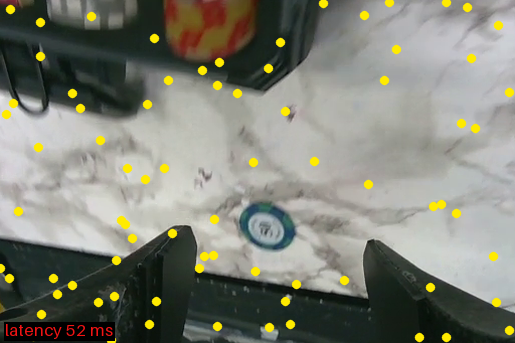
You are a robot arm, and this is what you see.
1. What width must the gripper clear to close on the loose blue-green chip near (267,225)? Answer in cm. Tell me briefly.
The loose blue-green chip near (267,225): about 4.1 centimeters.
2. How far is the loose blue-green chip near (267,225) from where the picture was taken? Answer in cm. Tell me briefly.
Its depth is about 27.5 centimeters.
